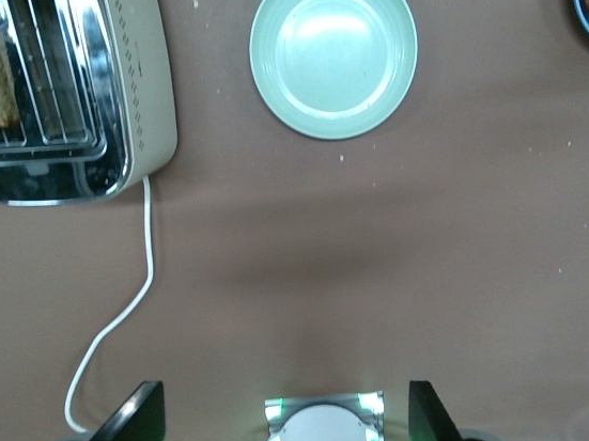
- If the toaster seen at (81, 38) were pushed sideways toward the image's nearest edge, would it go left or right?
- Left.
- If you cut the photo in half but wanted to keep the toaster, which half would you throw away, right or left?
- Right.
